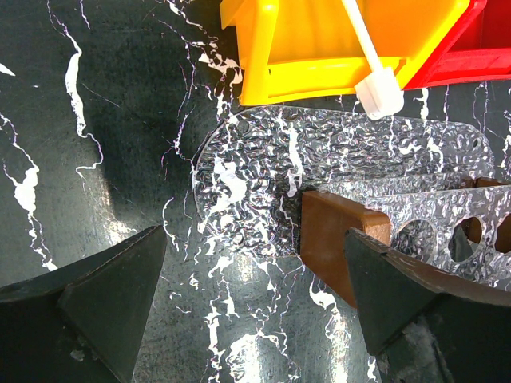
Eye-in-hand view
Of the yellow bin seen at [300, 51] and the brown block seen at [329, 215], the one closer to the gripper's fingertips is the brown block.
